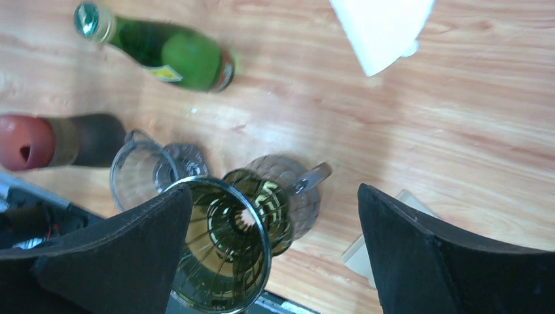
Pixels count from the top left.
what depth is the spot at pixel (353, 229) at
10.4cm.

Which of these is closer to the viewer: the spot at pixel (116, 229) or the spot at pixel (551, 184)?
The spot at pixel (116, 229).

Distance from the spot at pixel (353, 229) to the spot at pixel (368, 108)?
24.7cm.

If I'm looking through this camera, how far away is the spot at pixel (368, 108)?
32.3cm.

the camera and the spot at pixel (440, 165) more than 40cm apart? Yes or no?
No.

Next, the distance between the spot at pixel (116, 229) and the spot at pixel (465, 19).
35.6cm.

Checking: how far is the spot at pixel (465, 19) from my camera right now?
28.6cm.

